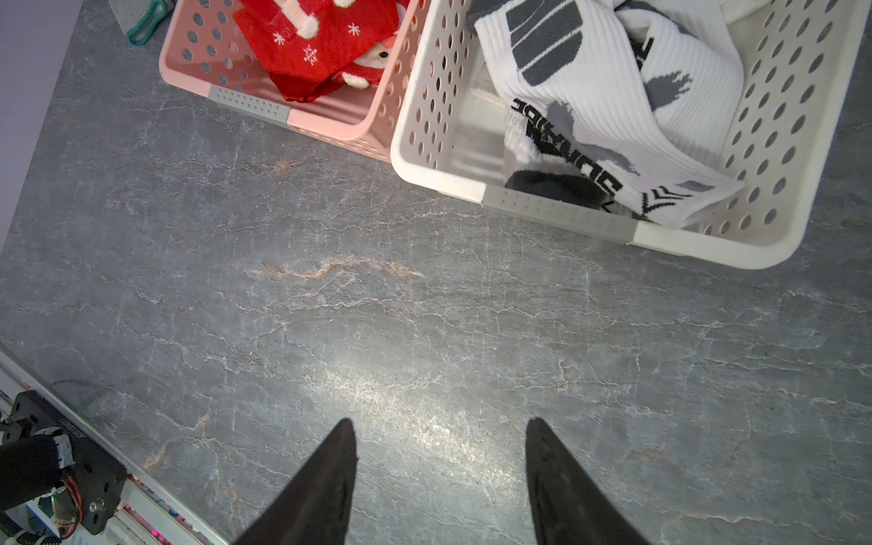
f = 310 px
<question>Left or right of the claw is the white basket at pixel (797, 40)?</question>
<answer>Right.</answer>
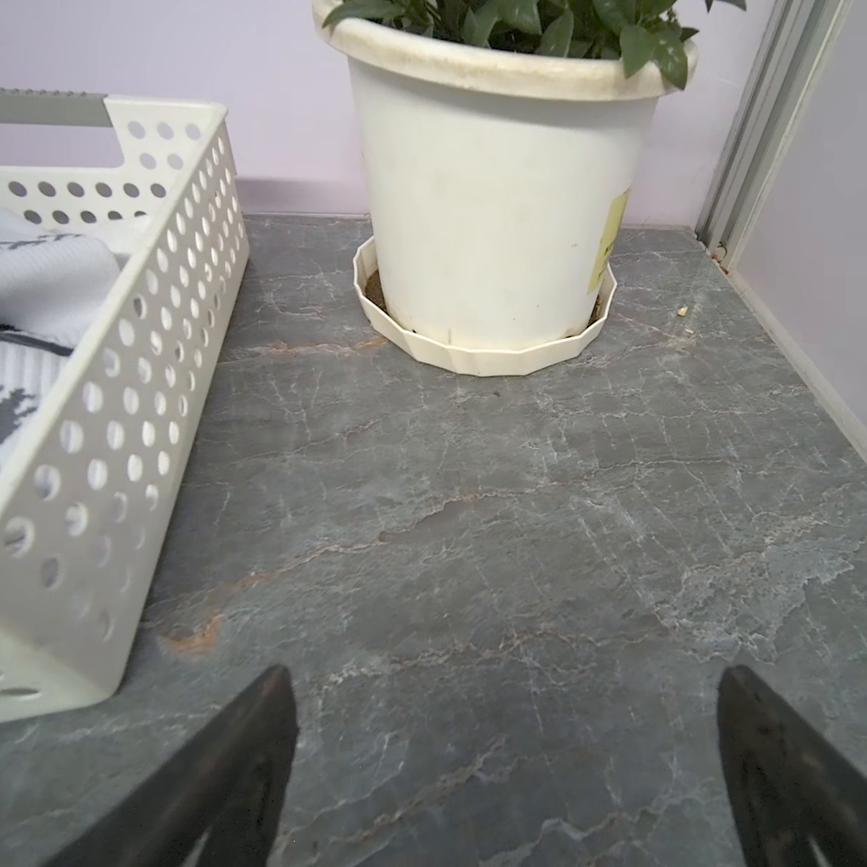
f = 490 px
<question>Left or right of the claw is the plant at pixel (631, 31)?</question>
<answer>Right.</answer>
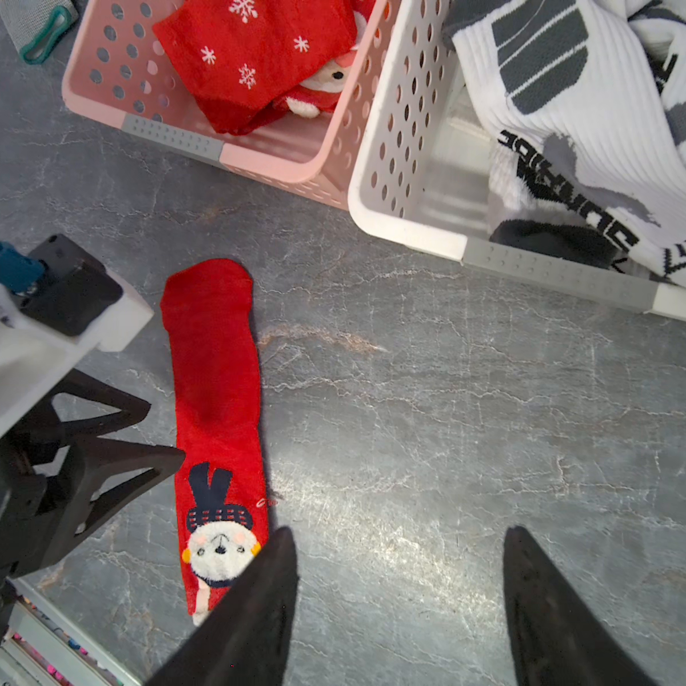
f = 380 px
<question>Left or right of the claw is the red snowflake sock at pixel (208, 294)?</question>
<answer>Left.</answer>
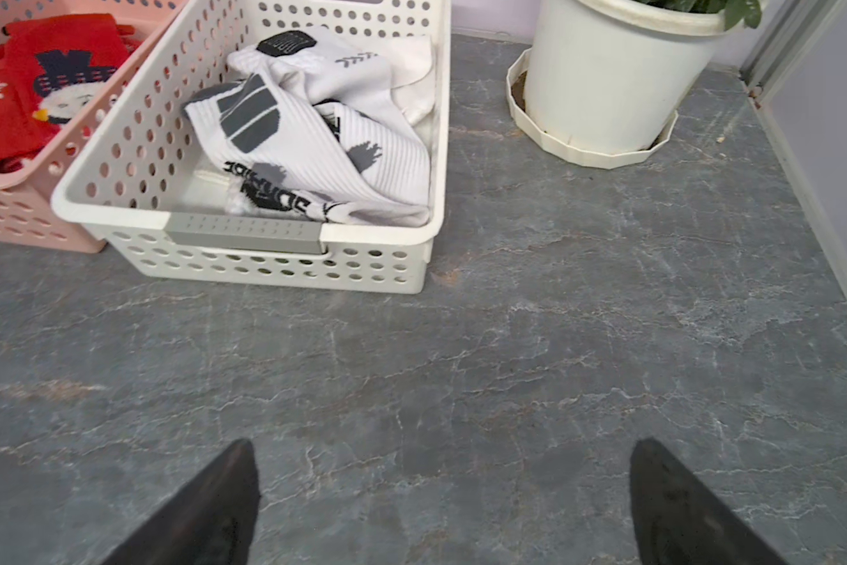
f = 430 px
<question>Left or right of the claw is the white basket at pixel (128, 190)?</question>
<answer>Left.</answer>
